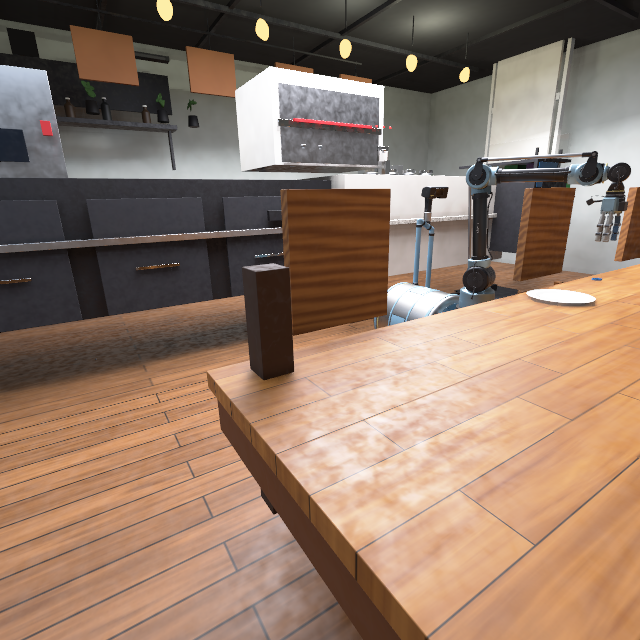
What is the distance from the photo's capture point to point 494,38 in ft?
17.237

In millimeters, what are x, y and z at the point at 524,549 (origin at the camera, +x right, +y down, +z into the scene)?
(264, 296, 490)

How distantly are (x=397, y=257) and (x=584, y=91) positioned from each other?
15.264ft

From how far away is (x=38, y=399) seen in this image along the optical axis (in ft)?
8.290

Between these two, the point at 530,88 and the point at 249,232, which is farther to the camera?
the point at 530,88

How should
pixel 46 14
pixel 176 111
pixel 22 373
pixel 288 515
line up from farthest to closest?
1. pixel 176 111
2. pixel 46 14
3. pixel 22 373
4. pixel 288 515

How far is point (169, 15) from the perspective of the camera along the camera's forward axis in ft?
10.582

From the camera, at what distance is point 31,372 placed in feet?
9.653

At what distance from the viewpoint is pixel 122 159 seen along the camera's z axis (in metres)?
5.352

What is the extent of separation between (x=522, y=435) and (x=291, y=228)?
3.182 feet

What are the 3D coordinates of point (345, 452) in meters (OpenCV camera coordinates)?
(0.046, 0.239, 0.686)

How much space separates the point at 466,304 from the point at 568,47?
5731 mm

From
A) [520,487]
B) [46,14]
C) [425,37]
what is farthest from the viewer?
[425,37]

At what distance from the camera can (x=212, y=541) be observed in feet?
4.712

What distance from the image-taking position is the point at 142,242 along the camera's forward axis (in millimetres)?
2642

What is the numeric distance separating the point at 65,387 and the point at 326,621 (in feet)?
7.931

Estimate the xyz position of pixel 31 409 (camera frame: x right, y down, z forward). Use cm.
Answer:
(-182.5, 56.6, 240.4)

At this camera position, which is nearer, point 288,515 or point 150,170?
point 288,515

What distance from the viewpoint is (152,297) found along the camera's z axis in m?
2.794

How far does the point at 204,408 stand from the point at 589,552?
2178 millimetres

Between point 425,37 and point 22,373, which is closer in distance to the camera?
point 22,373

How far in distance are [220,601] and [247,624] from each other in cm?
12.2

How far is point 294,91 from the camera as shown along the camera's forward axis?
2.961 metres
